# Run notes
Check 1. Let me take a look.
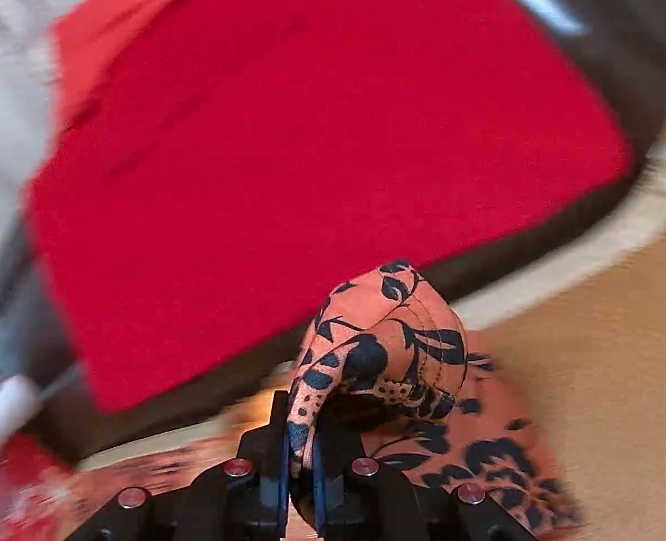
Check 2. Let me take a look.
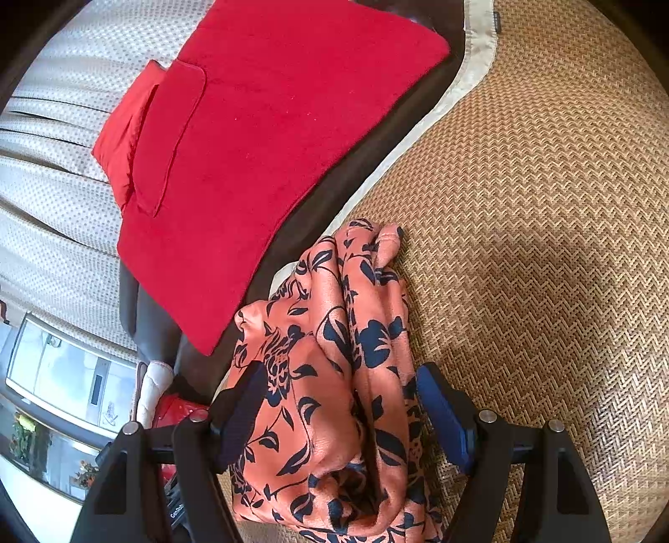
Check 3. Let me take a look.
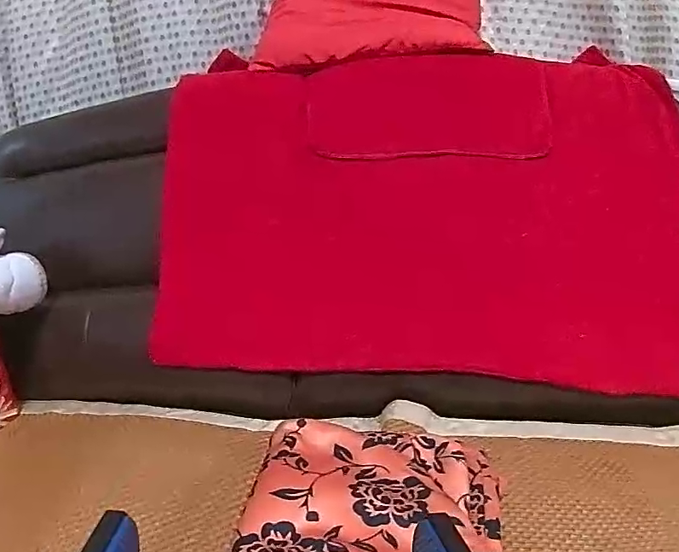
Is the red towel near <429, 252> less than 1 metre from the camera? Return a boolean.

true

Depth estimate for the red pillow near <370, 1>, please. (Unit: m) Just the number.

0.888

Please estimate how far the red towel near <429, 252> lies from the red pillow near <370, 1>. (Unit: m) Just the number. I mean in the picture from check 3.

0.508

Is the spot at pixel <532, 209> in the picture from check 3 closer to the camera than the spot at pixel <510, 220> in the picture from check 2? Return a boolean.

false

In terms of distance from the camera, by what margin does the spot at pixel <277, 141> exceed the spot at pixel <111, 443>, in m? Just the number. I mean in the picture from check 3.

0.188

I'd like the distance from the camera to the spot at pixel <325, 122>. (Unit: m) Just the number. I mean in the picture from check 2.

0.344

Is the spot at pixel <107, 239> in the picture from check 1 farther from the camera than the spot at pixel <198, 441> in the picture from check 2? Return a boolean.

true

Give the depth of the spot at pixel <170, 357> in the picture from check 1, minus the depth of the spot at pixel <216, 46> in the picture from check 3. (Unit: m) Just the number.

-0.496

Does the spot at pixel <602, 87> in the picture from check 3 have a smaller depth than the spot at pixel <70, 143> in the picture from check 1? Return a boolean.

false

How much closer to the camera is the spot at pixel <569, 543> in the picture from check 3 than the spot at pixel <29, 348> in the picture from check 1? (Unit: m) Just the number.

0.207

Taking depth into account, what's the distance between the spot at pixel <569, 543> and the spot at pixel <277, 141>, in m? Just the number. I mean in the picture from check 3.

0.684

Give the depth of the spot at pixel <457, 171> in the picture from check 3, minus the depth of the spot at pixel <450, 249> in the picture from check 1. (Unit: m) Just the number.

0.364

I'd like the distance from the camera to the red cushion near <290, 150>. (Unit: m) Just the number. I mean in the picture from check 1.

0.410

